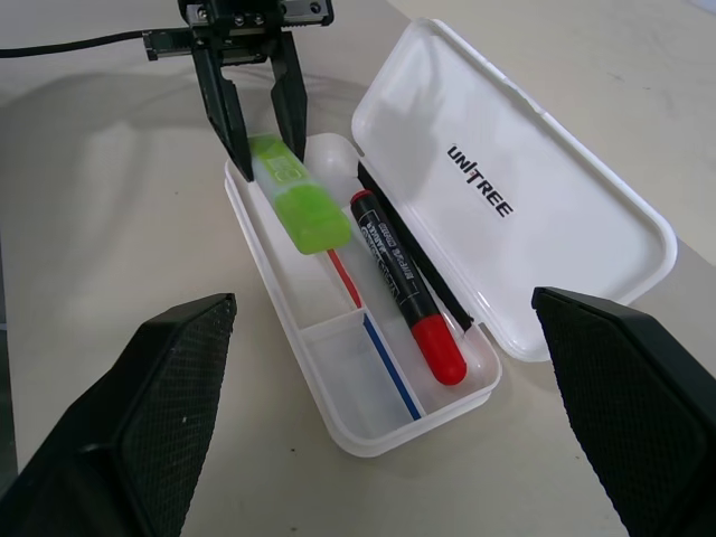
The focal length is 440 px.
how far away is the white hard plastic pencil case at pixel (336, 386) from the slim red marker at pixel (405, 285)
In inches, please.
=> 2.5 inches
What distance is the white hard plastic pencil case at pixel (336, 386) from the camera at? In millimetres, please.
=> 215 millimetres
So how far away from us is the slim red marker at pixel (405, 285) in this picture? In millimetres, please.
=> 232 millimetres
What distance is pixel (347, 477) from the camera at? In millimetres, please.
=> 190 millimetres
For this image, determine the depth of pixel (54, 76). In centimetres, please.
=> 33.9 centimetres
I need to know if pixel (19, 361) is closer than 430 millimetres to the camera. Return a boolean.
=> true
